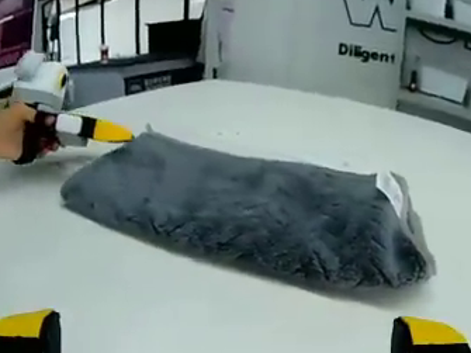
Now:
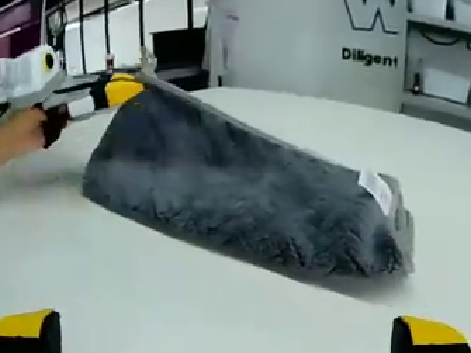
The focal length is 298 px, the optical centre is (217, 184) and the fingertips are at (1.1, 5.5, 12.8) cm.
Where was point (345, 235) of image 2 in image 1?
[369, 245]
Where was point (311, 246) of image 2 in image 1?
[336, 260]
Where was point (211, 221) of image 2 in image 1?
[221, 236]
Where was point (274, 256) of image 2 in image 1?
[295, 271]
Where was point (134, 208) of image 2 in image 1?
[127, 219]
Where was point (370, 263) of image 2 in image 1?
[396, 274]
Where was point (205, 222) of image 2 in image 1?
[215, 237]
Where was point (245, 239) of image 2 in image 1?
[261, 254]
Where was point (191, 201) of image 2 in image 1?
[194, 212]
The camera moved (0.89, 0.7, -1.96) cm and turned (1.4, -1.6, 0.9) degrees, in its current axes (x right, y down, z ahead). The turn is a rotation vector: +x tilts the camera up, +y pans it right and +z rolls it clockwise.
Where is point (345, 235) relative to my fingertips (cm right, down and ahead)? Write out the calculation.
Same point in image 1: (369, 245)
Lens distortion: too large to triangulate
Depth ≈ 22.0 cm
Right of the camera ≈ 10.2 cm
Down from the camera ≈ 4.1 cm
Offset = (right, down, depth) − fingertips = (10.2, 4.1, 22.0) − (1.1, 5.5, 12.8) = (9.1, -1.4, 9.2) cm
Between the fingers? no
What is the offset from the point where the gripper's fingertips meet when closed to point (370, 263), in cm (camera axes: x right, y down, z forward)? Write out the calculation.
Same point in image 1: (396, 274)
Lens distortion: too large to triangulate
Depth ≈ 20.6 cm
Right of the camera ≈ 12.0 cm
Down from the camera ≈ 6.2 cm
Offset = (right, down, depth) − fingertips = (12.0, 6.2, 20.6) − (1.1, 5.5, 12.8) = (10.9, 0.7, 7.8) cm
Between the fingers? no
